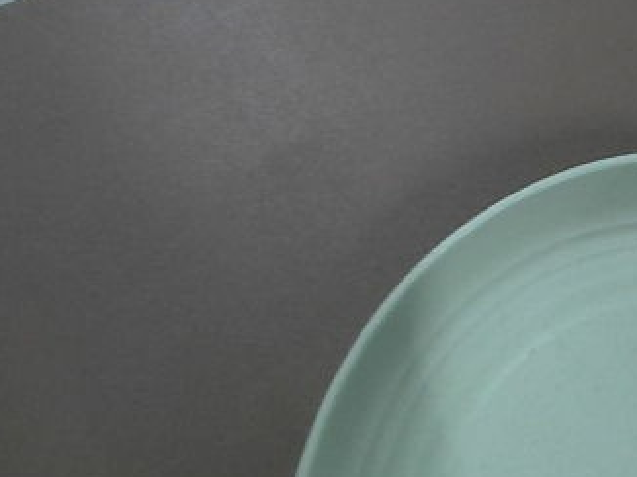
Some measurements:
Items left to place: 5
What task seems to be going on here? No clear task is visible.
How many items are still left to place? 5 items
Along the viewing direction, how far away is the mint green plate located at x=587, y=354? 26.3 cm
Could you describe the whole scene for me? A mint green plate with a raised rim and faint curved ridges is partly in view at the lower right. The rest of the view is mostly a plain, dark grey-brown surface, with a small lighter patch at the top left corner. Nothing can be seen on the visible part of the plate.
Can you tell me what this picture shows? Part of an empty-looking pale green plate rests on a plain dark grey-brown surface.
